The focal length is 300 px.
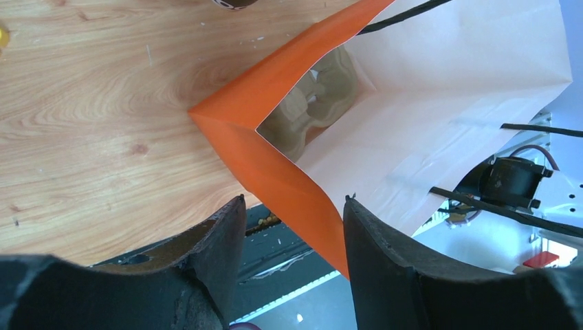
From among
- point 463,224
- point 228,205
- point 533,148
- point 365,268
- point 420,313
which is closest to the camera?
point 420,313

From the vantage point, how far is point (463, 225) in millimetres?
605

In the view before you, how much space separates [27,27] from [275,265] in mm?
393

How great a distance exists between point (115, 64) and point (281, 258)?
32.7 cm

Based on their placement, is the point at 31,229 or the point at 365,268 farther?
the point at 31,229

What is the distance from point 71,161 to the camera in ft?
1.034

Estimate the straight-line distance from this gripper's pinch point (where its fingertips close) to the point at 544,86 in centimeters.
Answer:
20.4

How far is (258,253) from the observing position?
42.7 centimetres

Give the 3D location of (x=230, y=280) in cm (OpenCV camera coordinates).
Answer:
(-2.4, 4.1, 10.9)

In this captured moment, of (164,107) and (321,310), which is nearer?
(164,107)

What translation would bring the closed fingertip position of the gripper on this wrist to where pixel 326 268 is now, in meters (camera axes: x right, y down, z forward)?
(0.049, 0.145, 0.330)

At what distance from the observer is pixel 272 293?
44.6cm

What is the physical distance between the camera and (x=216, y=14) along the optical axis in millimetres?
348

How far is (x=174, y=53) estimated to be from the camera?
13.26 inches

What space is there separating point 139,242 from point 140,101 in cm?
16.8

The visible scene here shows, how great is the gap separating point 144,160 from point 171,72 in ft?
0.350

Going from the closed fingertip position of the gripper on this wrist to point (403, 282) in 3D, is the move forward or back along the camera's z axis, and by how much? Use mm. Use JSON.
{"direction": "back", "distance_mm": 84}

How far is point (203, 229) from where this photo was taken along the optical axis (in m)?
0.099

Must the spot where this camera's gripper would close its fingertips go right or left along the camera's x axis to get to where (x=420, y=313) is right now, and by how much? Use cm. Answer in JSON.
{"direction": "right", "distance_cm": 2.6}

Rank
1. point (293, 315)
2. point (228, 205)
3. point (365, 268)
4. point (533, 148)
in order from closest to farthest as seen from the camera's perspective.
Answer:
point (365, 268) < point (228, 205) < point (293, 315) < point (533, 148)

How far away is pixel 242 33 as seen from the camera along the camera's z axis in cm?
36.3

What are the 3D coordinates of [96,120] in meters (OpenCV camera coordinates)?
(-0.216, -0.051, 0.318)

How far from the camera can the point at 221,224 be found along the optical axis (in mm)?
103

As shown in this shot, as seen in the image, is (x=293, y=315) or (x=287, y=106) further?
(x=293, y=315)

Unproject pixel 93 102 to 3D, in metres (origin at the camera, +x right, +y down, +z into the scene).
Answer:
(-0.216, -0.070, 0.314)

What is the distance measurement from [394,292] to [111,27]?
0.368 metres

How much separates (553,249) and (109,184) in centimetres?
100.7
